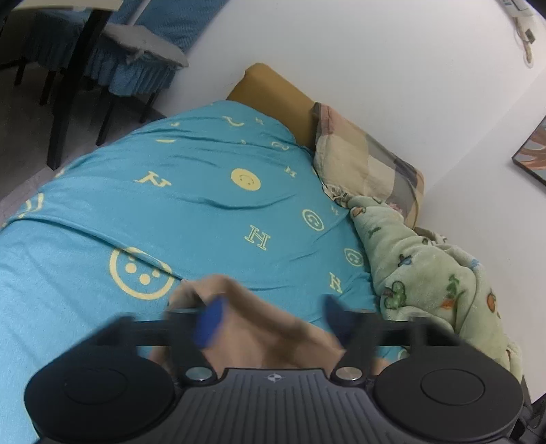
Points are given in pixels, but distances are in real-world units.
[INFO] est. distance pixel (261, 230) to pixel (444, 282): 43.9cm
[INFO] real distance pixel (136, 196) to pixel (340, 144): 77.7cm
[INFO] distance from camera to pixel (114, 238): 24.0cm
